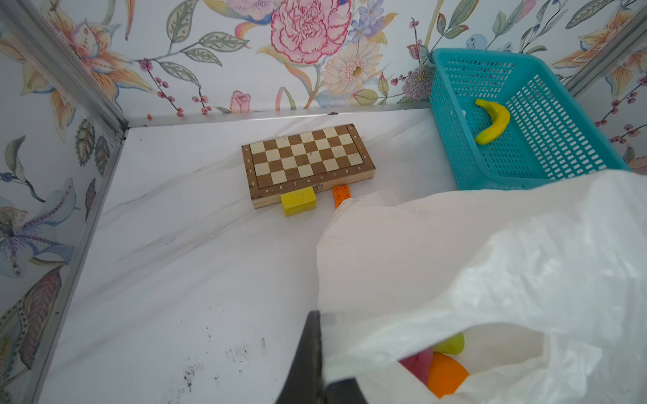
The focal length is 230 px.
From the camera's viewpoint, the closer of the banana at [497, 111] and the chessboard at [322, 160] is the chessboard.
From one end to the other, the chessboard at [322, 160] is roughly 0.24 m.
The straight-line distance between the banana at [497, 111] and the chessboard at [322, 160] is 0.45 m.
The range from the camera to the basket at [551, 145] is 0.48 m.
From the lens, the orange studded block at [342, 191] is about 0.44 m away.
